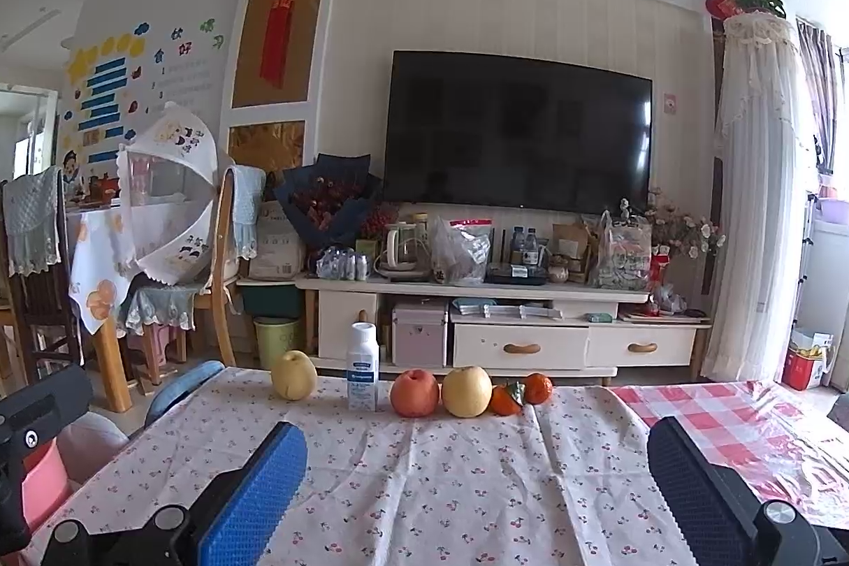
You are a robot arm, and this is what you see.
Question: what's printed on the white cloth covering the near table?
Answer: small red cherries

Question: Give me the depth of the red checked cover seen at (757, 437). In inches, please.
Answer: 23.1

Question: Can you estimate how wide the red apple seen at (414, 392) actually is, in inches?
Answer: 3.0

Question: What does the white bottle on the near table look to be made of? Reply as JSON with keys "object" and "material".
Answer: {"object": "white bottle", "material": "plastic"}

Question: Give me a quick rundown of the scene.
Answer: It's a home living room seen from behind two gripper jaws, with a cloth-covered table in front holding some fruit and a bottle. Behind it, a cluttered low cabinet stands under a wall-mounted TV. There's a dining table with chairs on the left and pale curtains on the right.

